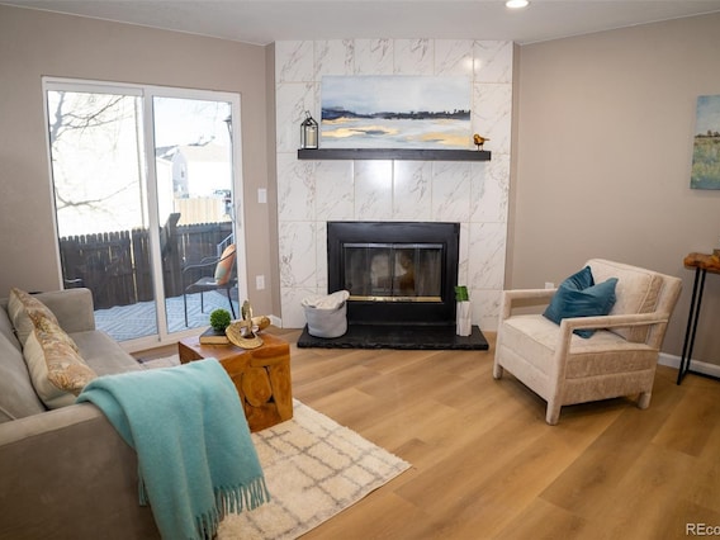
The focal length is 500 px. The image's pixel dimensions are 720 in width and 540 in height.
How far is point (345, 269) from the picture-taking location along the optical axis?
4.45 m

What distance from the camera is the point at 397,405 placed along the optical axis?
3089 mm

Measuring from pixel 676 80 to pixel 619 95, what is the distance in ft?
1.24

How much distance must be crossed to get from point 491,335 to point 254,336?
2.42 meters

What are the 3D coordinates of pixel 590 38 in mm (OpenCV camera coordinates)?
(1799, -1809, 3868)

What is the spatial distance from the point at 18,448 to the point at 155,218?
2.87 m

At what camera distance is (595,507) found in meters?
2.15

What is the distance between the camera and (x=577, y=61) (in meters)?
3.95

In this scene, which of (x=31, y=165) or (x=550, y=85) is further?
(x=550, y=85)

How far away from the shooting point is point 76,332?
3089 millimetres

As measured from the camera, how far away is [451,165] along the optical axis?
14.0 ft

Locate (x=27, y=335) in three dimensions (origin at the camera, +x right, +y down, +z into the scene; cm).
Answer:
(-153, 30, 229)

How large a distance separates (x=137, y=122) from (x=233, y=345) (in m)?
2.17

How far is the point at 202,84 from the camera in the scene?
403cm

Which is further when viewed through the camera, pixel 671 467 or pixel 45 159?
pixel 45 159

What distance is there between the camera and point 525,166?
14.3 feet

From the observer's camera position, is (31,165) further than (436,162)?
No

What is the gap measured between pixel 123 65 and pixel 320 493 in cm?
325

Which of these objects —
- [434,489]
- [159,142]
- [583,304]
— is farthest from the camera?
[159,142]

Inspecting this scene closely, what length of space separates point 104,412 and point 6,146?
8.54ft

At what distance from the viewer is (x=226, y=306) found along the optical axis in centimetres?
457

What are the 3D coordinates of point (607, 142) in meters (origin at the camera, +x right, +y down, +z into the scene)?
(1.94, -1.00, 3.87)

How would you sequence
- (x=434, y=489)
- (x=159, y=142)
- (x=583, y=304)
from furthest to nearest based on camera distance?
1. (x=159, y=142)
2. (x=583, y=304)
3. (x=434, y=489)
